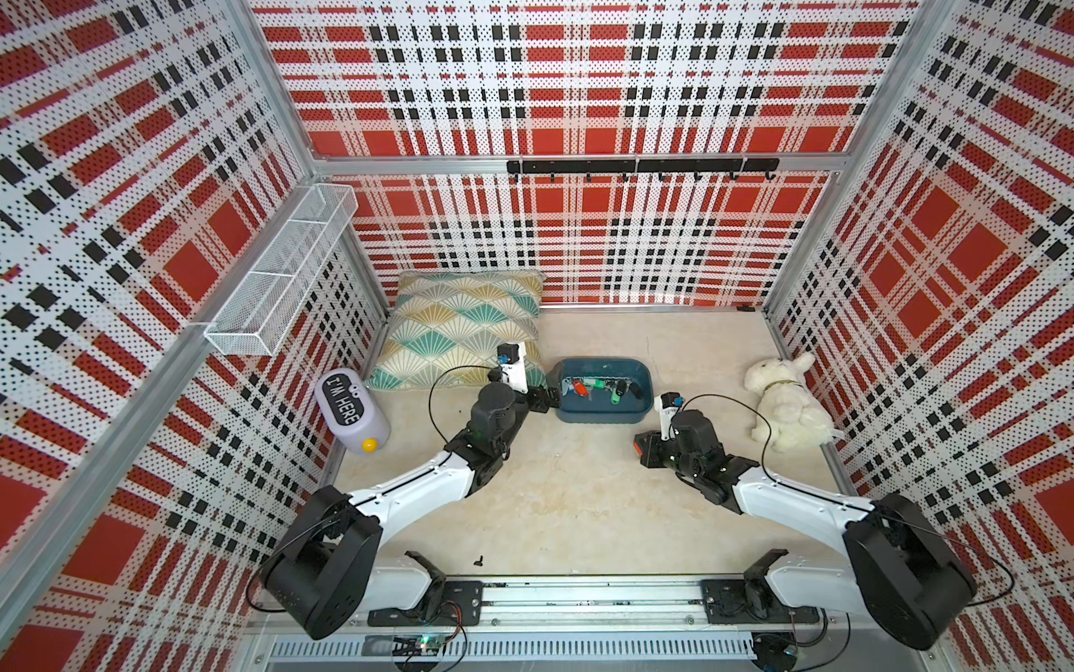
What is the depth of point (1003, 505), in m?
0.62
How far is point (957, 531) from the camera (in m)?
0.70
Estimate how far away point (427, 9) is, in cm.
71.8
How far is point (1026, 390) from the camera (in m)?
0.59
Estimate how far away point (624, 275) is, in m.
1.22
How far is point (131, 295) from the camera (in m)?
0.54
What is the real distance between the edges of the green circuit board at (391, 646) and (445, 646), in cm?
11.4
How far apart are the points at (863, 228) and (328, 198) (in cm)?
120.2
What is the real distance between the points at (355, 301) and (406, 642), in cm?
83.6
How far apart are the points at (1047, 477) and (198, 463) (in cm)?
124.1
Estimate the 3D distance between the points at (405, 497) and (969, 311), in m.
0.91
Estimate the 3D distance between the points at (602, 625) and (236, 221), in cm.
97.5
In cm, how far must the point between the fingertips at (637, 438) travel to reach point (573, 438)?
15.9
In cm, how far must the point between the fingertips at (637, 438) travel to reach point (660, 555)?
23.0
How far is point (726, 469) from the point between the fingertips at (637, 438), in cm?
25.6
